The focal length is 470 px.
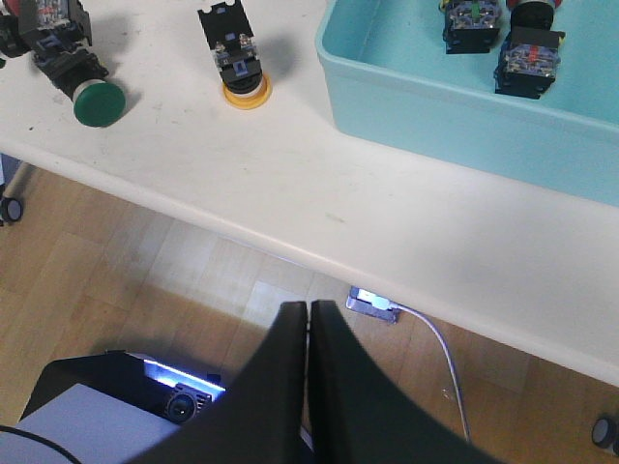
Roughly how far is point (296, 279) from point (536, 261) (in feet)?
2.646

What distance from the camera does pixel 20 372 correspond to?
111.2 centimetres

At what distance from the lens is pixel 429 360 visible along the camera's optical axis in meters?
1.005

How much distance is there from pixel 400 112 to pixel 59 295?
1.115 m

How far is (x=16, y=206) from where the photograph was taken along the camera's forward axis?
1.203 meters

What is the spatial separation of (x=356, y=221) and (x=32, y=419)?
0.642 metres

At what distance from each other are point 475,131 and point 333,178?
0.349 ft

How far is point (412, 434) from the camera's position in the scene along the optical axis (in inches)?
2.50

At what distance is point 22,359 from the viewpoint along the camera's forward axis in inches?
44.14

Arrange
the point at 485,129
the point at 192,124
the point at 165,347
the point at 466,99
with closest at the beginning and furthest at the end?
the point at 466,99 < the point at 485,129 < the point at 192,124 < the point at 165,347

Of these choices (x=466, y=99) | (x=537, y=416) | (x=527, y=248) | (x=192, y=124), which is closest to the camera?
(x=466, y=99)

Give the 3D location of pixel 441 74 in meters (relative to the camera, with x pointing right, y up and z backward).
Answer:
(0.099, 0.113, -0.367)

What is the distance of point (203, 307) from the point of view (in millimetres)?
1110

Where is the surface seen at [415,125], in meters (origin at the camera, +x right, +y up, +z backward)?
(0.066, 0.062, -0.306)

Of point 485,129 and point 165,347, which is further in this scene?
point 165,347

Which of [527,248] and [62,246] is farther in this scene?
[62,246]

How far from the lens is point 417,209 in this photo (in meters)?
0.339

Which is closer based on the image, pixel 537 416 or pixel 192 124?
pixel 192 124

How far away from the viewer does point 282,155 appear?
1.179 feet

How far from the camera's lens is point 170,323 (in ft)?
3.639

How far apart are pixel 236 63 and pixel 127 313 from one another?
3.126 ft

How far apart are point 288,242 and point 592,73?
259 millimetres

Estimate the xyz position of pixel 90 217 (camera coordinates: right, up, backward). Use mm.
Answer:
(-561, 10, -1199)
